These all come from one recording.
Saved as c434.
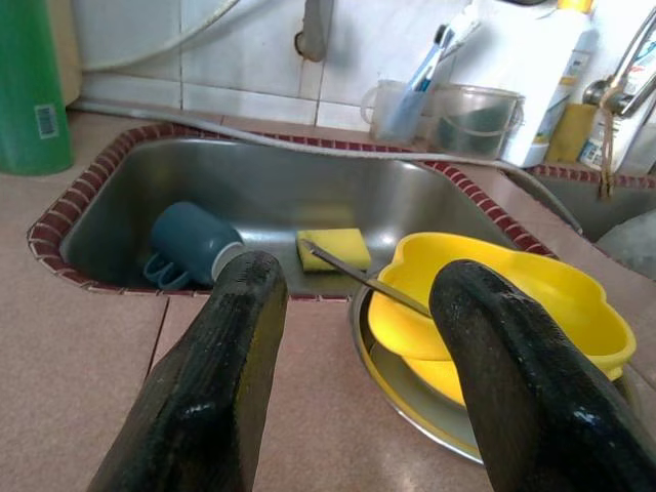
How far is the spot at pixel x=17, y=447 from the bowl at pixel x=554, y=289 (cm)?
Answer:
A string stretched from the spot at pixel x=17, y=447 to the bowl at pixel x=554, y=289 would measure 27.0 centimeters.
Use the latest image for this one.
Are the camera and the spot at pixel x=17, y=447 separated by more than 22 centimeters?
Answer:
No.
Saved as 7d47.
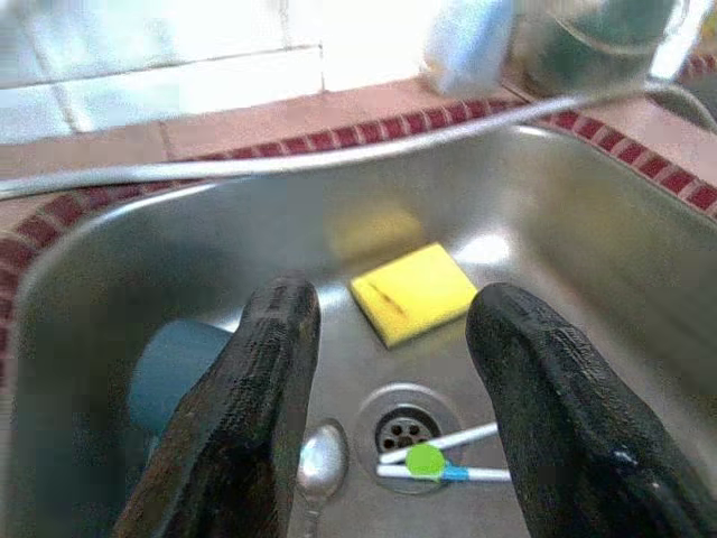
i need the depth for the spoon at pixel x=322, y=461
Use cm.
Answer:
The distance between the camera and the spoon at pixel x=322, y=461 comes out to 31.3 centimeters.
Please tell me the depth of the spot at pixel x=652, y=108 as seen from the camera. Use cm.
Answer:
Looking through the camera, the spot at pixel x=652, y=108 is about 37.2 centimeters away.
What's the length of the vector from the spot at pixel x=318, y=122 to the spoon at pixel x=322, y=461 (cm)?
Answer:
The segment joining the spot at pixel x=318, y=122 and the spoon at pixel x=322, y=461 has a length of 24.8 centimeters.
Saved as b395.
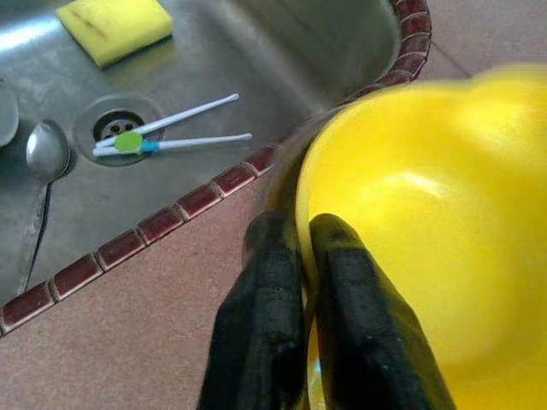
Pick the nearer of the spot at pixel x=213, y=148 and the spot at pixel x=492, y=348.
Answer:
Out of the spot at pixel x=213, y=148 and the spot at pixel x=492, y=348, closest to the camera is the spot at pixel x=492, y=348.
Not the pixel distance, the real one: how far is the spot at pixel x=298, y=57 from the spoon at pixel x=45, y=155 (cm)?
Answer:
The spot at pixel x=298, y=57 and the spoon at pixel x=45, y=155 are 26.7 centimeters apart.
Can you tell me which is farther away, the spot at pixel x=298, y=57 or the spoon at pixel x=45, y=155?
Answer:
Comparing the spot at pixel x=298, y=57 with the spoon at pixel x=45, y=155, the object at greater depth is the spot at pixel x=298, y=57.
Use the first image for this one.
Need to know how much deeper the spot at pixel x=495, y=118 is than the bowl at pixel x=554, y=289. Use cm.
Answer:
Along the depth axis, the spot at pixel x=495, y=118 lies beyond the bowl at pixel x=554, y=289 by 30.8 centimeters.
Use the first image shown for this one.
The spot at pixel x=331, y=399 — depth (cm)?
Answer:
Looking through the camera, the spot at pixel x=331, y=399 is about 20.3 centimeters away.
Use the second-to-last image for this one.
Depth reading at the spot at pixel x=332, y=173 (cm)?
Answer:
The spot at pixel x=332, y=173 appears at a camera distance of 32.7 centimeters.
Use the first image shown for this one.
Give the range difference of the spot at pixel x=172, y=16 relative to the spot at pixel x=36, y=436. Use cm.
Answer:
The spot at pixel x=172, y=16 sits deeper in the scene than the spot at pixel x=36, y=436, by 35.7 centimeters.
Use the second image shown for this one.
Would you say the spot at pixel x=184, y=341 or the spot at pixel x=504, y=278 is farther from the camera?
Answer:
Of the spot at pixel x=184, y=341 and the spot at pixel x=504, y=278, the one sitting further away is the spot at pixel x=504, y=278.
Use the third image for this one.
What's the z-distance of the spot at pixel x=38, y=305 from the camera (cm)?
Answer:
The spot at pixel x=38, y=305 has a depth from the camera of 13.8 centimeters.
